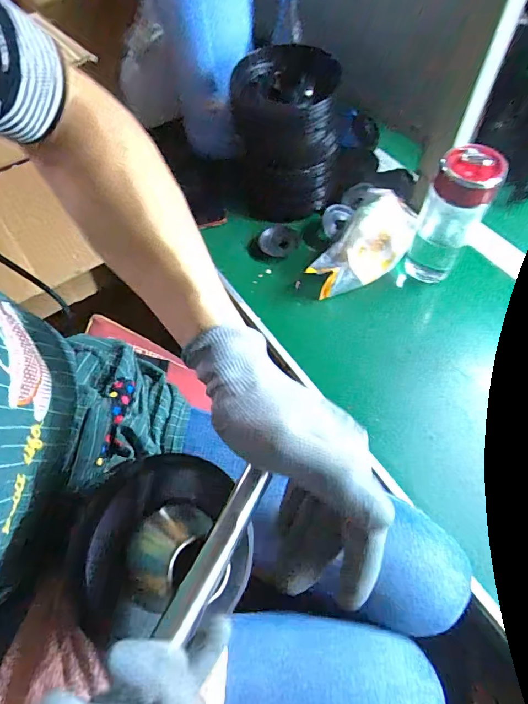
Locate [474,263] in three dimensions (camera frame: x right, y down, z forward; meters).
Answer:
(0.302, -0.128, 0.599)

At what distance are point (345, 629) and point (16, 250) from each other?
0.621 m

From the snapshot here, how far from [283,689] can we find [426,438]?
0.958 ft

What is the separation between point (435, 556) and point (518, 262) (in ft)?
1.731

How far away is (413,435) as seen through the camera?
19.28 inches

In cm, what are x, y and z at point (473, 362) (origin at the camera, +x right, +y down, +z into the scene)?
(26.9, 1.4, 53.8)

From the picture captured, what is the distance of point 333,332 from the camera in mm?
572

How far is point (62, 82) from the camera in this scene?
0.238 meters

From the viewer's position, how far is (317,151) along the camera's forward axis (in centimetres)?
56.5

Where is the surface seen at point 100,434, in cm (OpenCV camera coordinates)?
(-15.1, 7.6, 38.4)

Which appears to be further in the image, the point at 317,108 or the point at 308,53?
the point at 308,53

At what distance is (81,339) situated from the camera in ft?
1.507

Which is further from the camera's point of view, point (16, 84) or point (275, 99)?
point (275, 99)

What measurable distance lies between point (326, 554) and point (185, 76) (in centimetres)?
68.6

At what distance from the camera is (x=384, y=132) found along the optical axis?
0.707m

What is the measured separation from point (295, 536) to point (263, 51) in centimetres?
60.9

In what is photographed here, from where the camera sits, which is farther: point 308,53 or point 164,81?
point 164,81

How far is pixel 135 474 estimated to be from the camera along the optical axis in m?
0.288

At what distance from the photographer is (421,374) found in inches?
20.86

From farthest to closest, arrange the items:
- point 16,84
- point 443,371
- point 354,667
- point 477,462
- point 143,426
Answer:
point 443,371 > point 477,462 > point 143,426 > point 354,667 > point 16,84

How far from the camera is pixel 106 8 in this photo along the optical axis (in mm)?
611

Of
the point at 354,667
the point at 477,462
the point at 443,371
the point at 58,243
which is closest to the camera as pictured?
the point at 354,667

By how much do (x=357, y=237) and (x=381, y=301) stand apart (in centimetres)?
9.4
